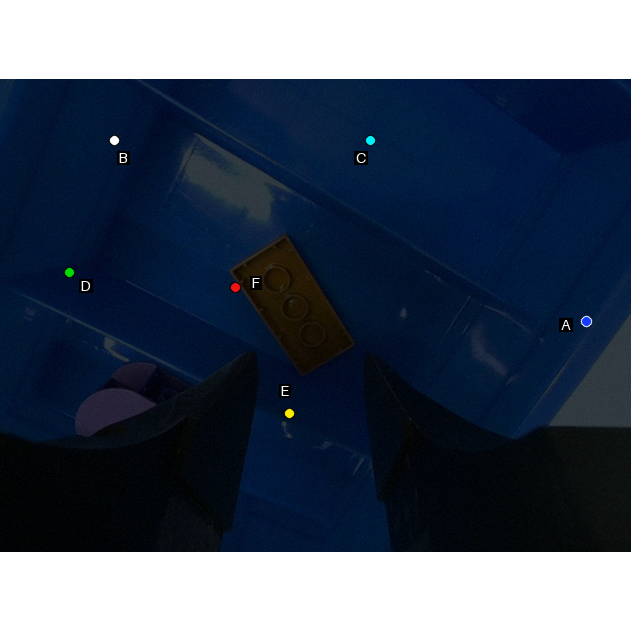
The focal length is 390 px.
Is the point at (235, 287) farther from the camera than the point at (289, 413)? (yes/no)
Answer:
Yes.
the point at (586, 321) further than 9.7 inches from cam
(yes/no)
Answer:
No.
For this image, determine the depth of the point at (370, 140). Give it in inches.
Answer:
Approx. 7.2 inches.
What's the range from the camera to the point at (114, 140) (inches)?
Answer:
Approx. 5.9 inches.
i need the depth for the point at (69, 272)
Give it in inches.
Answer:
Approx. 6.4 inches.
